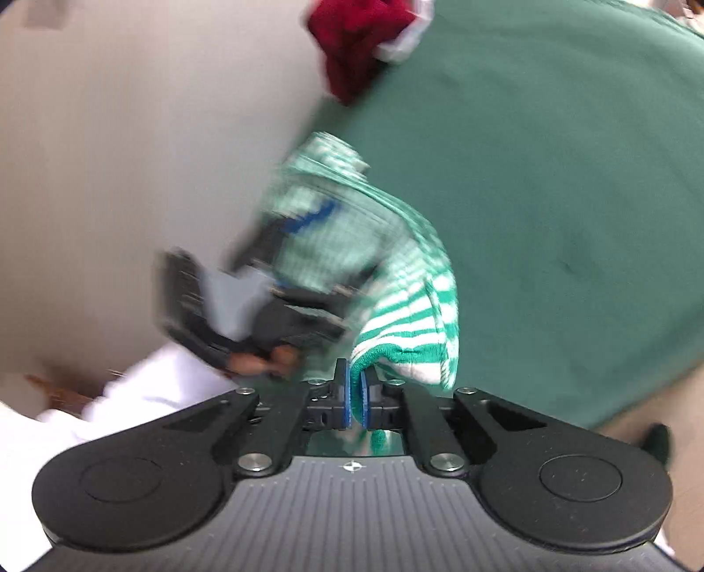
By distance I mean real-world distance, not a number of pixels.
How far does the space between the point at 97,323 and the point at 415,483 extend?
4.996 ft

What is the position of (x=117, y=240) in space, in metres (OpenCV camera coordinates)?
(-0.758, -0.180, 0.825)

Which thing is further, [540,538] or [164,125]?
[164,125]

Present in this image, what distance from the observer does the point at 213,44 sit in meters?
0.483

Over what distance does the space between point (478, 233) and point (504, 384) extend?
9.9 cm

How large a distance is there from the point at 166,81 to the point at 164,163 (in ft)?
0.747

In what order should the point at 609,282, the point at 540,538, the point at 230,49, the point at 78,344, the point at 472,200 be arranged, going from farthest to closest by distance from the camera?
the point at 78,344
the point at 230,49
the point at 472,200
the point at 609,282
the point at 540,538

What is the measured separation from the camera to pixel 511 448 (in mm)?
60

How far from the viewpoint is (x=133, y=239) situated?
84.1 cm

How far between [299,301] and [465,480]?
0.609 feet

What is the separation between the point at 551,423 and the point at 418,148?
0.283 metres

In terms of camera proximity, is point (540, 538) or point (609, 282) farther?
point (609, 282)

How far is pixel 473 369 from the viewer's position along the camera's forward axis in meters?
0.182

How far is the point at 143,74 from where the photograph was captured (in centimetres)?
48.8

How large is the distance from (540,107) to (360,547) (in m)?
0.244

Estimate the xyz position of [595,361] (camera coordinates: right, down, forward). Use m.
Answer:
(0.109, 0.030, 0.119)

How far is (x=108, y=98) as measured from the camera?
1.638ft

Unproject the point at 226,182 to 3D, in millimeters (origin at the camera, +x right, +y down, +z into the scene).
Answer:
(-341, -298, 771)

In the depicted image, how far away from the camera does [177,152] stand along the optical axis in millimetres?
672

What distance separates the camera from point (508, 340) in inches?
6.52

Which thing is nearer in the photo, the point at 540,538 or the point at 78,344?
the point at 540,538

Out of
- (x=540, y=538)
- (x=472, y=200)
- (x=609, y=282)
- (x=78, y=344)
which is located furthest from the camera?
(x=78, y=344)

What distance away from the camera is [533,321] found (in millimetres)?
155
